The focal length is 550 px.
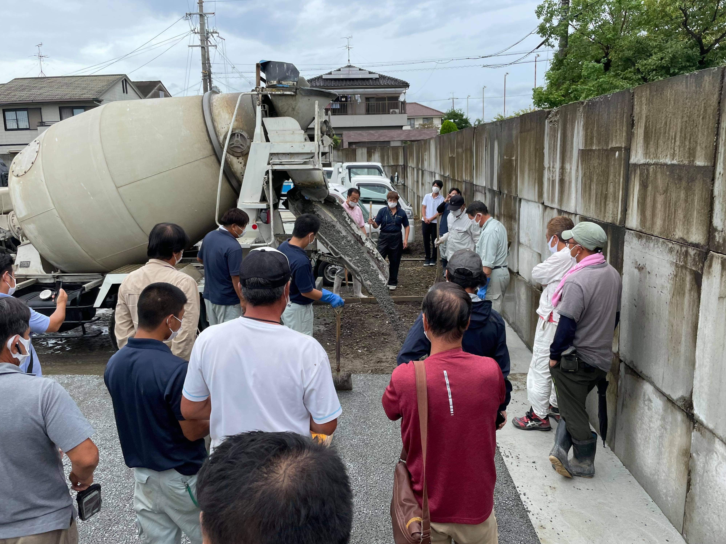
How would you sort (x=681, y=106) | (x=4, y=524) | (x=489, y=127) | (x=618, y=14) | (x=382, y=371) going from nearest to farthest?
(x=4, y=524)
(x=681, y=106)
(x=382, y=371)
(x=489, y=127)
(x=618, y=14)

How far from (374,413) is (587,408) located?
6.09 ft

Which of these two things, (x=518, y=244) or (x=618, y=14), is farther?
(x=618, y=14)

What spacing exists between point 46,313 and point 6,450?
5.46 m

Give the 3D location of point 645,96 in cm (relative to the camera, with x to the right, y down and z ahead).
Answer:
(194, -120, 377)

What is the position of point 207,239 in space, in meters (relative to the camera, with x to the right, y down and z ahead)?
(-1.54, -0.32, 5.45)

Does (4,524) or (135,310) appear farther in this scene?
(135,310)

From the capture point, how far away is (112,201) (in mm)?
6333

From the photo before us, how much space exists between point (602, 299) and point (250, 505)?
3184 mm

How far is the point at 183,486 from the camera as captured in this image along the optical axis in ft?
8.41

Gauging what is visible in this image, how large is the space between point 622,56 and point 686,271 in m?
16.8

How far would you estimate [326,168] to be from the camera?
7.99 meters

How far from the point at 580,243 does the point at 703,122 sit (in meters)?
1.05

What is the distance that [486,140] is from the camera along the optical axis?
925 centimetres

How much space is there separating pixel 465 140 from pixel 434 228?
192 centimetres

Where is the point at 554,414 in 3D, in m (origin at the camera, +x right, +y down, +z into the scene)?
(1.69, 1.26, 4.85)

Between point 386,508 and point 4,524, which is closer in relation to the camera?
point 4,524

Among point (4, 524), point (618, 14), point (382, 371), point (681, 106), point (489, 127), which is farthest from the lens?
point (618, 14)

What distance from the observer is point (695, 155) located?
122 inches

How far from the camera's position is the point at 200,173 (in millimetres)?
6578

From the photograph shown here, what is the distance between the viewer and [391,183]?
15365 millimetres

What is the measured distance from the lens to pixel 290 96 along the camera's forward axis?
660 centimetres

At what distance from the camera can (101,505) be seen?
3347mm
